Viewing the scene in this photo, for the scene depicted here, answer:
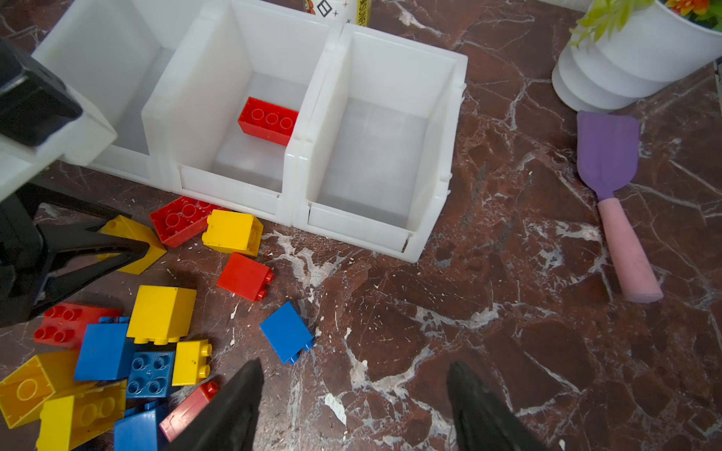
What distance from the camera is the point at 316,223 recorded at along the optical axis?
0.758 feet

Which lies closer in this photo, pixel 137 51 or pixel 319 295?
pixel 319 295

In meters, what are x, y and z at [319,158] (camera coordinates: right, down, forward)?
(-0.031, -0.057, 0.231)

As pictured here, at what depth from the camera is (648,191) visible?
0.300m

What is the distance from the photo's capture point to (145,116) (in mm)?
205

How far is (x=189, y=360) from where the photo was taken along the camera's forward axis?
21.5 centimetres

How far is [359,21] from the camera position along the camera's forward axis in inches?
11.82

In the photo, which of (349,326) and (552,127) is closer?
(349,326)

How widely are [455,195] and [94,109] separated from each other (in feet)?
0.986

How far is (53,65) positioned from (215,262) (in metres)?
0.209

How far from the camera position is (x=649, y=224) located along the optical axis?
0.289 m

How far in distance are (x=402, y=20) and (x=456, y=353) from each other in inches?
15.72

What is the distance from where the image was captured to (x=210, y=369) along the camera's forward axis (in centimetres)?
22.8

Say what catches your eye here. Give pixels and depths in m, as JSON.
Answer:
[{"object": "blue brick", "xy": [287, 331], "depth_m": 0.226}, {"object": "long red brick", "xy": [269, 121], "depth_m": 0.276}]

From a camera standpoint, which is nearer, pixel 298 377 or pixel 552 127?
pixel 298 377

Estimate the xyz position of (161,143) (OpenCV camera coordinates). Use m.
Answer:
(-0.162, -0.066, 0.215)

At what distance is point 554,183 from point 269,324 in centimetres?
34.4

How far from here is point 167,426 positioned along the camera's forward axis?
0.202 meters
